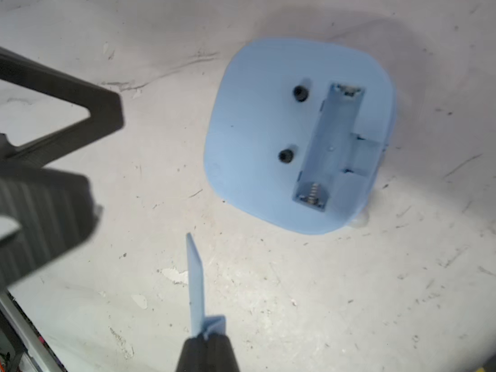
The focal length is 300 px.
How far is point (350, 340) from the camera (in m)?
0.181
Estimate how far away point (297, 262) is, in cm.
19.5
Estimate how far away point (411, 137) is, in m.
0.162
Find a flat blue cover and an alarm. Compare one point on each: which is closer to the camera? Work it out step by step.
Flat blue cover: at (196, 287), depth ~ 10.0 cm
Alarm: at (264, 140), depth ~ 16.2 cm
Comparison: 10.0 < 16.2
Closer: flat blue cover
